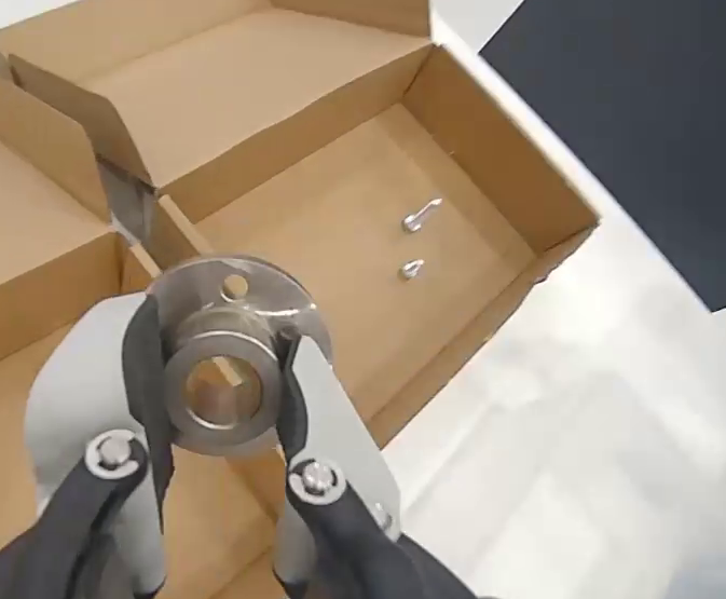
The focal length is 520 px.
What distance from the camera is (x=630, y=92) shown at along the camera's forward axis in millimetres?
1145

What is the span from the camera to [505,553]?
0.412 meters

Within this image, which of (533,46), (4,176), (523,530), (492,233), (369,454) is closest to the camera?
(369,454)

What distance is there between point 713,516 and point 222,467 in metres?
0.391

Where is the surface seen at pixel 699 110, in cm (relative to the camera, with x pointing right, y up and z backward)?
(58.5, 33.1, -109.2)

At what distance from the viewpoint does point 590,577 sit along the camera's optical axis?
1.450ft

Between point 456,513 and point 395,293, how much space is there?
0.589ft

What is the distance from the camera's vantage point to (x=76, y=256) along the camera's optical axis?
282mm

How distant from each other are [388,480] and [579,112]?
4.160 feet

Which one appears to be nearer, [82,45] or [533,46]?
[82,45]

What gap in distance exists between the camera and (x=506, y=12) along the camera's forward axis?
2.302 meters

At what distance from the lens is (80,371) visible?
8.6cm

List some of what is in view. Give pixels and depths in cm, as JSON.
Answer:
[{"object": "metal flanged bushing", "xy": [235, 290], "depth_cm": 13.1}]

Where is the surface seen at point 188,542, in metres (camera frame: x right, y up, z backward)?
(-0.105, -0.153, -0.298)

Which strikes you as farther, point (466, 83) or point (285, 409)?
point (466, 83)

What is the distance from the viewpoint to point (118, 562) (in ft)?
0.242

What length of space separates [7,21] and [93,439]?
1600mm

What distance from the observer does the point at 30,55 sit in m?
0.415
